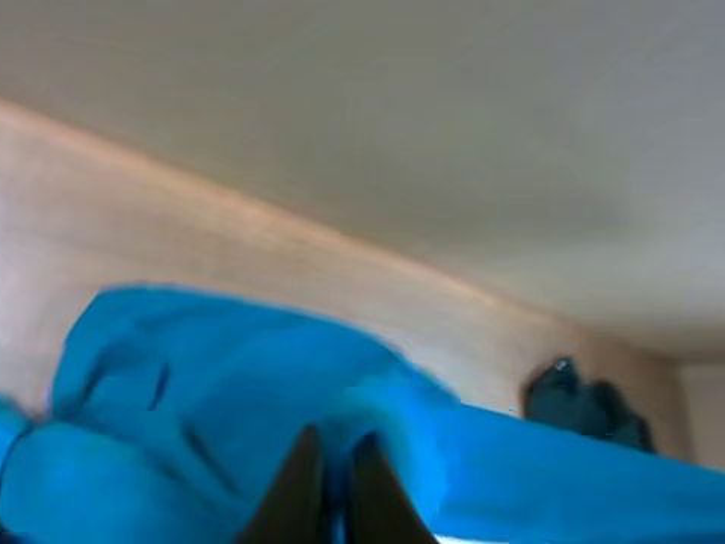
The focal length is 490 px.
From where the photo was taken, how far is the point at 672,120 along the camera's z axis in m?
0.352

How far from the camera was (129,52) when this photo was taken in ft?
1.071

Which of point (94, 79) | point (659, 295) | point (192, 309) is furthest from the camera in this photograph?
point (659, 295)

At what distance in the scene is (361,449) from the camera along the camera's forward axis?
0.259 ft

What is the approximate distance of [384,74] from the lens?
332mm

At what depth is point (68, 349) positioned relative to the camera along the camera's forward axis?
0.368 metres

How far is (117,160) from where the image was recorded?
434mm

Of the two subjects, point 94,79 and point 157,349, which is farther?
point 157,349

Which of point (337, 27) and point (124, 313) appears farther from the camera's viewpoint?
point (124, 313)

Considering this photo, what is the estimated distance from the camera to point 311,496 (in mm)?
65

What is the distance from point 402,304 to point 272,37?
0.360 m

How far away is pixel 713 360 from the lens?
94.9 centimetres

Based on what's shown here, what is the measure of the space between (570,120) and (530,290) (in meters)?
0.373

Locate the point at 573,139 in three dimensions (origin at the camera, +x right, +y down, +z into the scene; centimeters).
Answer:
(16.1, -10.1, 38.1)

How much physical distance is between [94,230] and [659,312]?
0.745 meters

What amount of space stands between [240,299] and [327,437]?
39.3 centimetres

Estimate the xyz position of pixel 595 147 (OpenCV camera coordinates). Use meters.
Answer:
(0.181, -0.097, 0.387)

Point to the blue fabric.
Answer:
[219,395]
